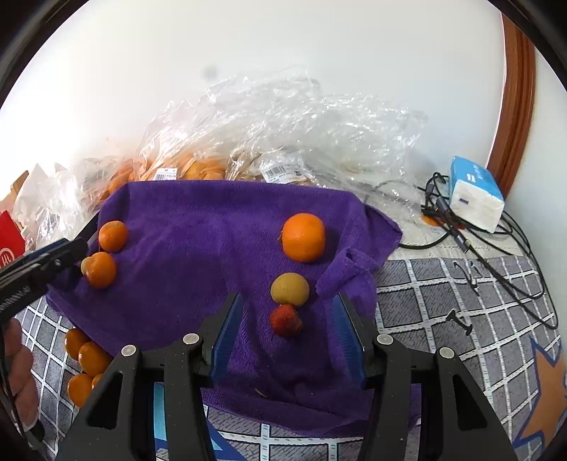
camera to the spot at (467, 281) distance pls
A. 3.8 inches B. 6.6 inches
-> B
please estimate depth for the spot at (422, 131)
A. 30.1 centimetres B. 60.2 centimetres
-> A
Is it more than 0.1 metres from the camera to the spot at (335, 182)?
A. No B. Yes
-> B
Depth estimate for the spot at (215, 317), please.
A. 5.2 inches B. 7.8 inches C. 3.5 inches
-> C
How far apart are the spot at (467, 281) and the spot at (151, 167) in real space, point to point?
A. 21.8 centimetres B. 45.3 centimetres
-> B
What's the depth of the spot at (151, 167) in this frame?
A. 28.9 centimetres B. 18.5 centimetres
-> A
